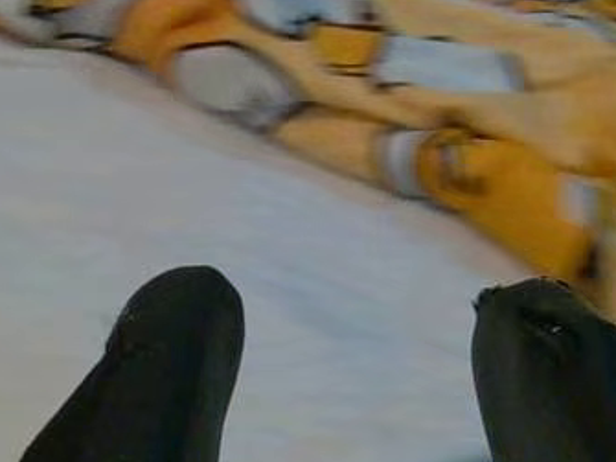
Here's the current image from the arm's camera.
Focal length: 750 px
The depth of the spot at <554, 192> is 423 mm.
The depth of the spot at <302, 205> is 469 mm.
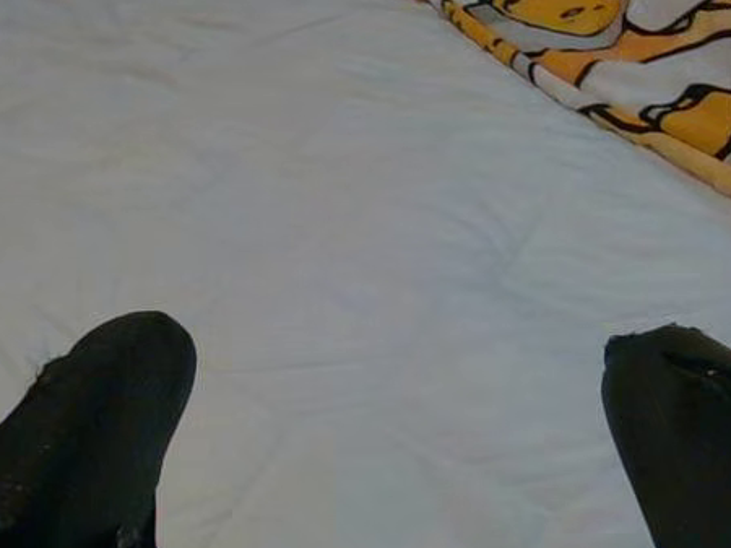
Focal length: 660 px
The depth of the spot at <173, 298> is 402 mm.
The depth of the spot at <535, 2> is 642 mm.
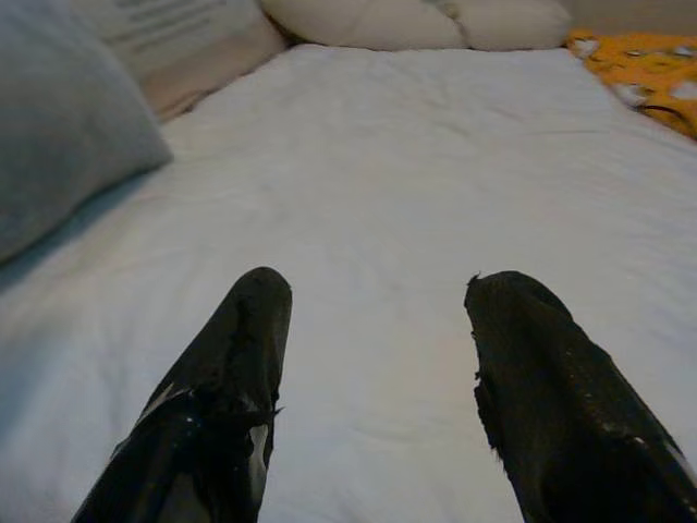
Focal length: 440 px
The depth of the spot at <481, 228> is 457 mm.
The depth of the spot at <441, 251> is 428 mm.
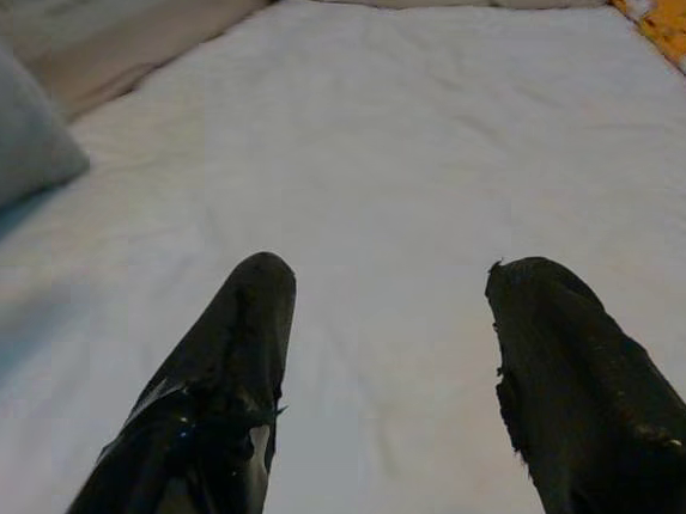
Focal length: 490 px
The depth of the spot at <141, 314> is 327 mm.
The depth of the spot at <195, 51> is 778 mm.
